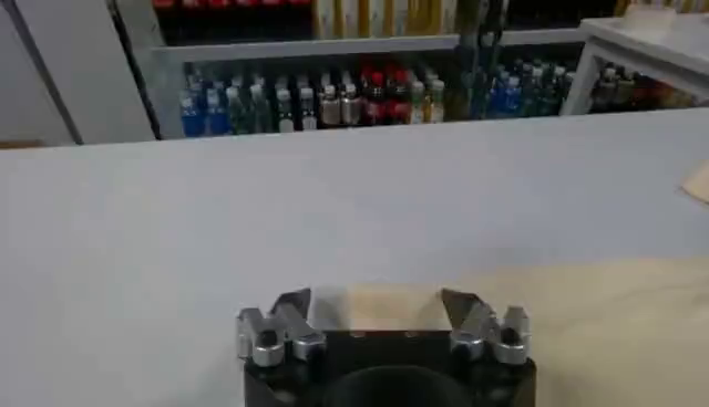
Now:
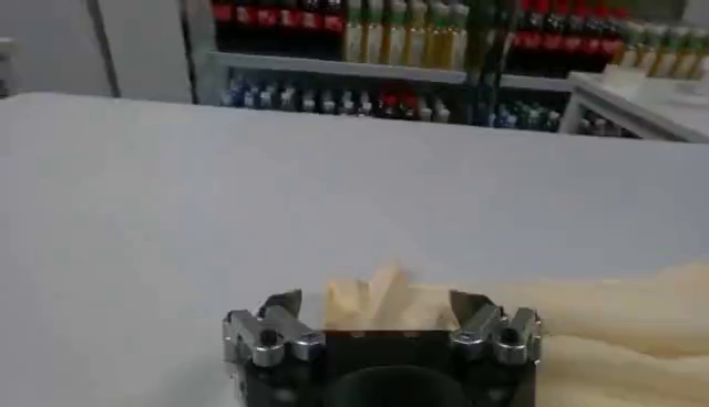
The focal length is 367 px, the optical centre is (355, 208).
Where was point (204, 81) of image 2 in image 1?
[156, 81]
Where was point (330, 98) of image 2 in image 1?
[307, 85]
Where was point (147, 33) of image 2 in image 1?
[83, 32]
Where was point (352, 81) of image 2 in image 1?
[330, 60]
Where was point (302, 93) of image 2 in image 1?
[274, 82]
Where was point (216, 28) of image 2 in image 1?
[159, 19]
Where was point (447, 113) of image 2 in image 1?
[440, 85]
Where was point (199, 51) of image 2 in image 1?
[142, 50]
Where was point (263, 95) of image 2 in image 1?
[229, 91]
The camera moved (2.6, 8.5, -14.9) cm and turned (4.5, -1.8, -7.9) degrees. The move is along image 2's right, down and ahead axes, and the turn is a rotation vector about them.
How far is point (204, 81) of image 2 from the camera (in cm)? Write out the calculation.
Same point in image 1: (156, 81)
Lens distortion: small
Corrected for the turn = (156, 81) rotated by (-4.5, 1.8, 7.9) degrees = (192, 90)
Parallax in x = 192 − 204 = -12 px
Pixels from centre = 192 − 355 = -163 px
Depth = (focal length × move right − pixels from centre × move ahead) / parallax = (367 × 2.6 − (-163) × (-14.9)) / (-12) = (954.2 − 2428.7) / (-12) = -1474.5 / (-12) = 122.9 cm
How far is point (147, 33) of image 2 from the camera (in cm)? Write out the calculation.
Same point in image 1: (83, 32)
Lens distortion: small
Corrected for the turn = (83, 32) rotated by (-4.5, 1.8, 7.9) degrees = (133, 37)
Parallax in x = 133 − 147 = -14 px
Pixels from centre = 133 − 355 = -222 px
Depth = (focal length × move right − pixels from centre × move ahead) / parallax = (367 × 2.6 − (-222) × (-14.9)) / (-14) = (954.2 − 3307.8) / (-14) = -2353.6 / (-14) = 168.1 cm
